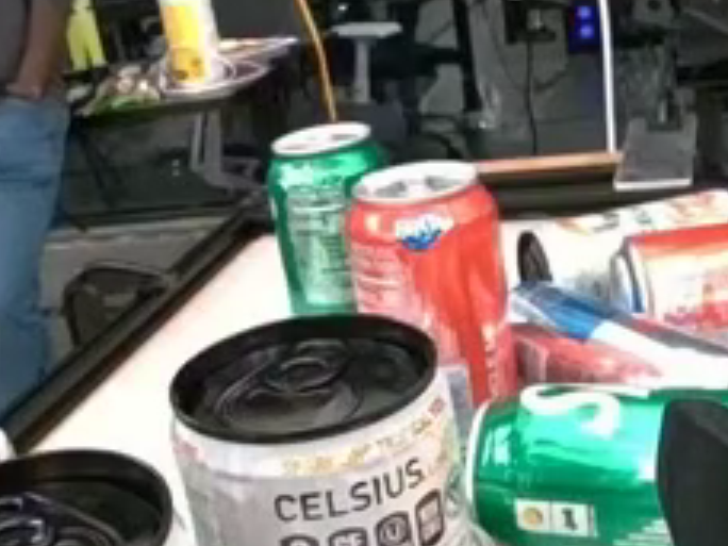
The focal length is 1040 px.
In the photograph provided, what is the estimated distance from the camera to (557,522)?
1.187ft

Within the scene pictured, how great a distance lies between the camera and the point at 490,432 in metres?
0.380

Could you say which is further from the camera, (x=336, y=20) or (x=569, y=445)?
(x=336, y=20)

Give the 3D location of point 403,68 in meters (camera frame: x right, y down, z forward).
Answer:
(0.117, -0.667, 3.412)

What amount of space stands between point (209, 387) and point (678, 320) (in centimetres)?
31.8

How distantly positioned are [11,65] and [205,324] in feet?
4.289

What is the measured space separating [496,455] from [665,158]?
1.552 ft

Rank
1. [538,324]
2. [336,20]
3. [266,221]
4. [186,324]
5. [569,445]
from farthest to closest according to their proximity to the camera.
[336,20] > [266,221] > [186,324] > [538,324] > [569,445]

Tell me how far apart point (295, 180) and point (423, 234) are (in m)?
0.123

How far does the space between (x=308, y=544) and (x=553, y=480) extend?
17.6 centimetres

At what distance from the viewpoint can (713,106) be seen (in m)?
0.710

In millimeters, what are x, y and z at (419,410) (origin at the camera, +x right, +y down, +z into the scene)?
(10, 27, 205)

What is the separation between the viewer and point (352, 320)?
0.789 feet

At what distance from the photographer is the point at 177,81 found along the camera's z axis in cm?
211.1

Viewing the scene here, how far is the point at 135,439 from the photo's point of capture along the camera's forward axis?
0.525 m

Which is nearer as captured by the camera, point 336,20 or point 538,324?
point 538,324

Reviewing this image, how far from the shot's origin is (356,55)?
10.441 ft

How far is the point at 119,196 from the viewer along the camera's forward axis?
3.497m

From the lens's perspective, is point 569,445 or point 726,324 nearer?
point 569,445

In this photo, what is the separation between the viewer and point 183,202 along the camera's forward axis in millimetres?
3460

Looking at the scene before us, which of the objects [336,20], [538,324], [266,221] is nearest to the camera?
[538,324]

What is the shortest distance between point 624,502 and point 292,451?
0.188 metres

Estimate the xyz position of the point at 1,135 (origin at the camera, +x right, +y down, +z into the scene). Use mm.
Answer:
(-656, -248, 1795)
